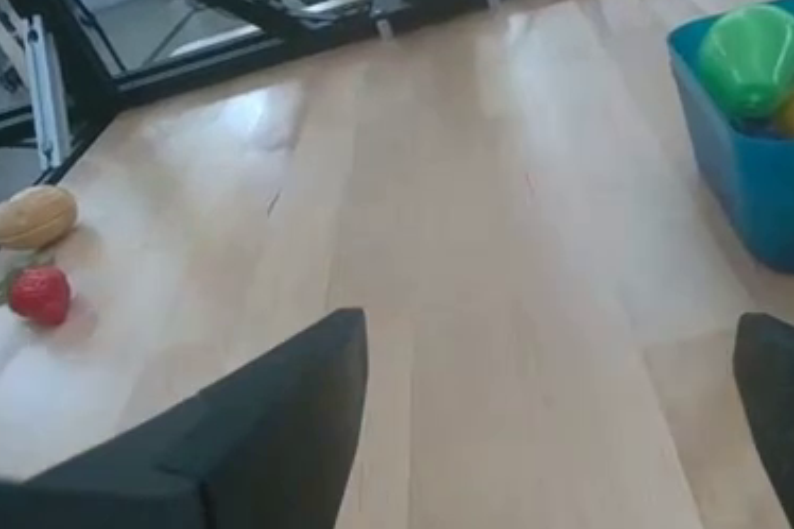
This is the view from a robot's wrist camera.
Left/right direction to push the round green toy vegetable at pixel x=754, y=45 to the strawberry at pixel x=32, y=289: left.
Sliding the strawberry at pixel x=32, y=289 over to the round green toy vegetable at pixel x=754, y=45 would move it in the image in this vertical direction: up.
